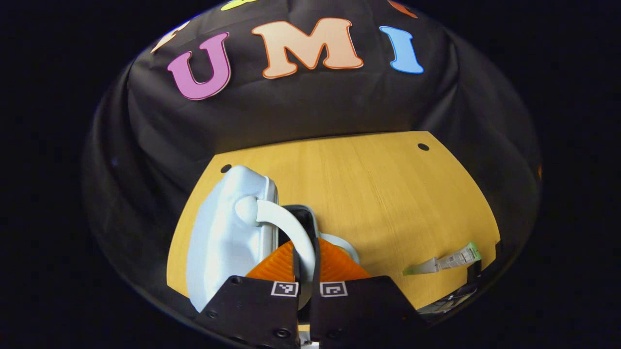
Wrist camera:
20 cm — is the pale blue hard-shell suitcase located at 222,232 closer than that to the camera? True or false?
True.
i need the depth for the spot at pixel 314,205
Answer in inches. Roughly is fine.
16
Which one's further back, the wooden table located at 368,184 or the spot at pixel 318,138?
spot at pixel 318,138
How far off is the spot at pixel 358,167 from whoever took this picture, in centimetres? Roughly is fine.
49
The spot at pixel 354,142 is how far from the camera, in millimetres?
606
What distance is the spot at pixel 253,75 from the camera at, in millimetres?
399
